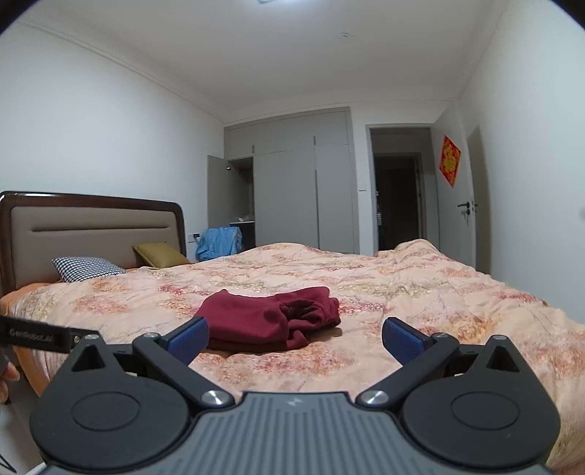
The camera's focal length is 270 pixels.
* **range to the spot at x=325, y=202 (m):** 3.2
* **the spot at x=276, y=358 distance from the spot at x=325, y=202 (m):** 2.9
* **the spot at x=413, y=95 range from camera (m):** 2.7
* **deeper of the spot at x=387, y=168 and the spot at x=276, y=358:** spot at x=387, y=168
* **the spot at x=205, y=98 depth (from camera) (m):** 2.9
